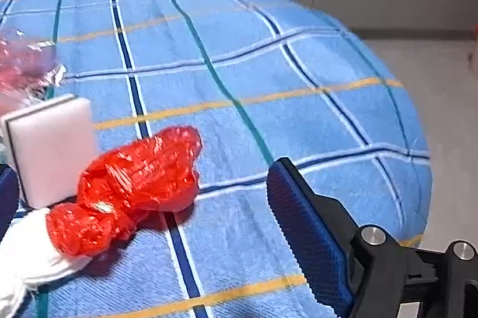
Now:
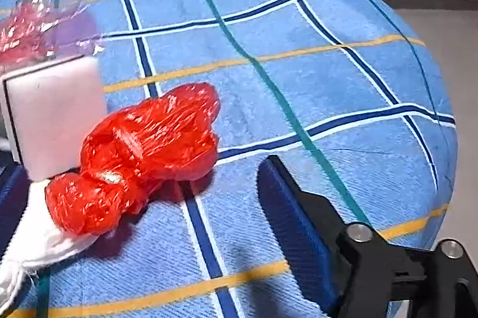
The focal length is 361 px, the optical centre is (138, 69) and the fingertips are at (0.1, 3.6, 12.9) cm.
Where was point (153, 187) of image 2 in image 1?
[141, 216]
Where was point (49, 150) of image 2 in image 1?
[49, 182]
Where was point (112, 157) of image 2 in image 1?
[105, 190]
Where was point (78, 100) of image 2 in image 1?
[73, 138]
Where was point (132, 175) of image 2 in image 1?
[122, 205]
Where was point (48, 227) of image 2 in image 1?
[48, 249]
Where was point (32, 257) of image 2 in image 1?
[34, 274]
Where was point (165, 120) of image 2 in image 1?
[151, 159]
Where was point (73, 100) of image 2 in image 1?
[69, 138]
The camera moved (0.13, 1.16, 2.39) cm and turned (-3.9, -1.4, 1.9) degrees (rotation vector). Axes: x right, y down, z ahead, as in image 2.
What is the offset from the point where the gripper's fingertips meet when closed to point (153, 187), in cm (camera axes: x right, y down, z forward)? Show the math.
Same point in image 1: (141, 216)
Lens distortion: small
With the camera's turn undone = (141, 216) rotated by (3.9, 1.4, -1.9) degrees = (154, 188)
Shift in x = 154 − 153 = 1 px, too small to triangulate
Estimated depth ≈ 16.9 cm
Right of the camera ≈ 0.7 cm
Down from the camera ≈ 5.7 cm
From the fingertips = (right, down, depth) − fingertips = (0.7, 5.7, 16.9) − (0.1, 3.6, 12.9) = (0.6, 2.1, 4.0) cm
Between the fingers? no
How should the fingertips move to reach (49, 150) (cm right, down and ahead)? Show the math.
Same point in image 1: (49, 182)
Lens distortion: too large to triangulate
Estimated depth ≈ 18.4 cm
Right of the camera ≈ -4.7 cm
Down from the camera ≈ 4.3 cm
From the fingertips = (right, down, depth) − fingertips = (-4.7, 4.3, 18.4) − (0.1, 3.6, 12.9) = (-4.8, 0.7, 5.5) cm
Between the fingers? no
